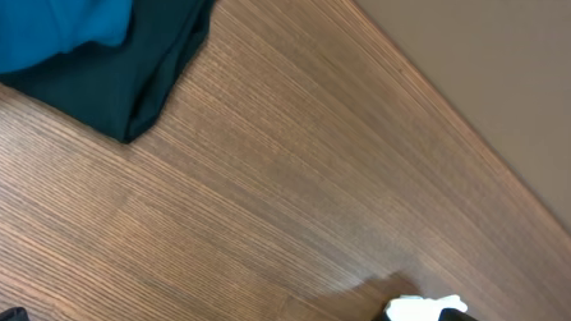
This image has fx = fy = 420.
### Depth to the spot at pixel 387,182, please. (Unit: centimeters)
43 cm

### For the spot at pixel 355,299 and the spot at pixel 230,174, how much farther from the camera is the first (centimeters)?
6 cm

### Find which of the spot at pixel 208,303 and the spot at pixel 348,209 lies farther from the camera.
the spot at pixel 348,209

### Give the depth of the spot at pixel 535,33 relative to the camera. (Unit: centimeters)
37 cm

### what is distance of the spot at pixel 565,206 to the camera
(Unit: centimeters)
57 cm

